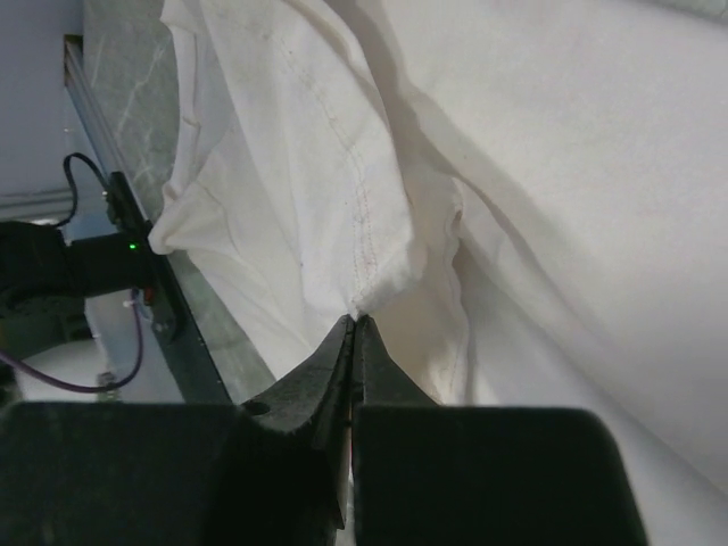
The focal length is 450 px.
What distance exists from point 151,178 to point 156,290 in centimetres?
12.0

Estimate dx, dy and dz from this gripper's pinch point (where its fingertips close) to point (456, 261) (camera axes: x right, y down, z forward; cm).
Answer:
(3.8, -2.2, 2.3)

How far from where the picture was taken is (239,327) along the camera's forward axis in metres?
0.364

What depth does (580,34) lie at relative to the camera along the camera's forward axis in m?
0.125

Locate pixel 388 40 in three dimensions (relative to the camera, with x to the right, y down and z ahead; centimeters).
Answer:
(0.6, -9.1, 17.6)

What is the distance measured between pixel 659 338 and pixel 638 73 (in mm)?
74

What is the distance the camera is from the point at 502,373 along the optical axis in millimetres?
170

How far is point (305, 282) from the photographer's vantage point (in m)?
0.177

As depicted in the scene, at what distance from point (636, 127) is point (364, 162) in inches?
3.39

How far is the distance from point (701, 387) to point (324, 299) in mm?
120

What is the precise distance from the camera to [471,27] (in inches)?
5.77

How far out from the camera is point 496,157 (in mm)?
152

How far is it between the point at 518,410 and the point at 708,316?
0.116 metres

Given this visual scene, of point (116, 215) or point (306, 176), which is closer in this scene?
point (306, 176)

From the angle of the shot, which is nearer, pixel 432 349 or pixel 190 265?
pixel 432 349

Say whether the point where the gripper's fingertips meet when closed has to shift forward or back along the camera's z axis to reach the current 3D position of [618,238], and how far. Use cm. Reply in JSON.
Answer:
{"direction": "back", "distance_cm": 1.9}

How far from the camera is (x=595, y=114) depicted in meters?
0.127

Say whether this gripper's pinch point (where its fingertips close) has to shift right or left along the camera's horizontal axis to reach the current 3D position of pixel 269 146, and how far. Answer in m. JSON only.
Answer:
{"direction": "left", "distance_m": 0.044}

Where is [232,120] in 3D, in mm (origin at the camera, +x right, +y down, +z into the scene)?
(-87, -93, 275)

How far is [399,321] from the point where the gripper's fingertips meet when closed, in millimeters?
50

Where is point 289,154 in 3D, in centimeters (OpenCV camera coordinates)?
(-3.5, -4.9, 18.7)

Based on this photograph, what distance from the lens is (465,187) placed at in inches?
6.22

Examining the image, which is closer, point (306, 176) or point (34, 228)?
point (306, 176)

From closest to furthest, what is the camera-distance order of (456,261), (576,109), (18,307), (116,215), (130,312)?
(576,109), (456,261), (18,307), (116,215), (130,312)

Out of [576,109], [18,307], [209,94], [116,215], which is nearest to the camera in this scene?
[576,109]

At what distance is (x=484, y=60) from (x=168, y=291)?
0.407 m

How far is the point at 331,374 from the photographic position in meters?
0.094
